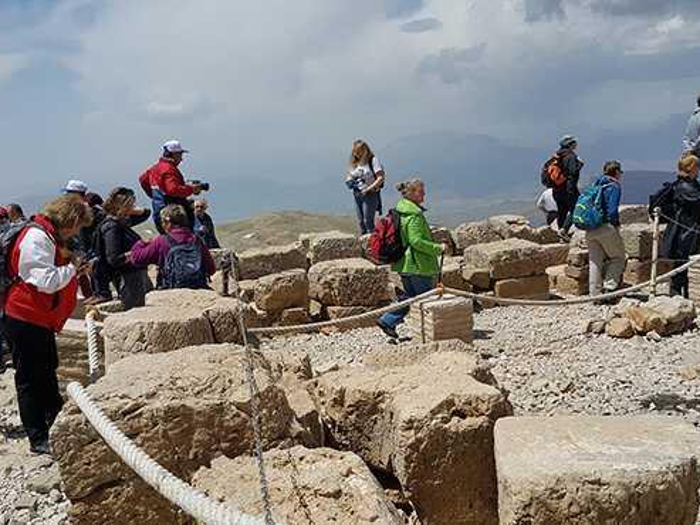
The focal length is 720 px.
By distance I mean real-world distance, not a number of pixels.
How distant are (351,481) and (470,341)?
568 cm

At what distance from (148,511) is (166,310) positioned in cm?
210

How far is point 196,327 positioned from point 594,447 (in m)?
2.83

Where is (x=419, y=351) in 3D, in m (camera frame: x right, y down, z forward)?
(0.56, 0.71, 5.81)

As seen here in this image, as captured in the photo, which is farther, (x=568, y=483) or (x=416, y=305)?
(x=416, y=305)

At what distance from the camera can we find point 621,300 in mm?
10159

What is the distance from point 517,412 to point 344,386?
264 centimetres

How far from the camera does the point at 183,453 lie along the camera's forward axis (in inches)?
130

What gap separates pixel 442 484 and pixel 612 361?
4.45 meters

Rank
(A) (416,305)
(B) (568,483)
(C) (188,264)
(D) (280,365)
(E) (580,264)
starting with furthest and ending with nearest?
1. (E) (580,264)
2. (A) (416,305)
3. (C) (188,264)
4. (D) (280,365)
5. (B) (568,483)

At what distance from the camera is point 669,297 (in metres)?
8.71

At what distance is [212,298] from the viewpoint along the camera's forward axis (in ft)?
18.7

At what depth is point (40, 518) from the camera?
4.66m

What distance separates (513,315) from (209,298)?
18.6ft

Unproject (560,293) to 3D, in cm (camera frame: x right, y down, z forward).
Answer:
(330, 48, 1140)

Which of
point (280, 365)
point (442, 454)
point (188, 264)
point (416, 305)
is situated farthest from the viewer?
point (416, 305)

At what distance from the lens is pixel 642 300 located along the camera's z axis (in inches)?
406

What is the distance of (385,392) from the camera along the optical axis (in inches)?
160

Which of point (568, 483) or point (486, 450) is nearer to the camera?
point (568, 483)

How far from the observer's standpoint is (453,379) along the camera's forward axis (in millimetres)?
3931

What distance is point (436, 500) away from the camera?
3643mm

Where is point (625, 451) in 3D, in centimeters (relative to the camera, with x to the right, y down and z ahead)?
(116, 80, 307)
